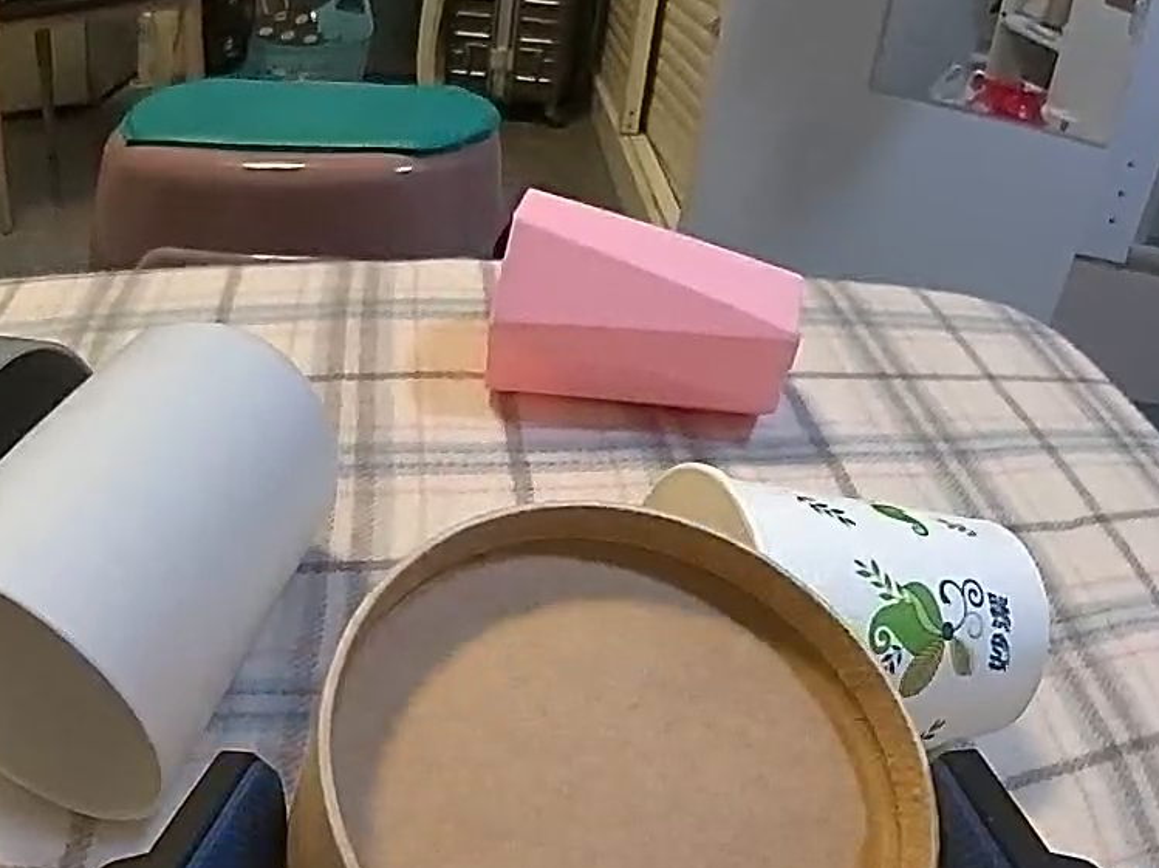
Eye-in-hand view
To push the brown paper cup @ (604, 844) toward the plain white cup @ (121, 568), should I put my hand on the left or right side of the brown paper cup @ (604, 844), as seen from the camera?
A. left
B. right
B
From the camera, which is not to the right of the other, the pink faceted cup @ (644, 334) or the plain white cup @ (121, 568)?
A. the pink faceted cup
B. the plain white cup
B
Moving straight at a fixed speed, which of the pink faceted cup @ (644, 334) or the brown paper cup @ (604, 844) would take the camera more seconds to touch?
A. the pink faceted cup
B. the brown paper cup
A
Does `assert z(the pink faceted cup @ (644, 334)) >= z(the plain white cup @ (121, 568))` pass, with z the distance along the camera's optical axis?
A. no
B. yes
B
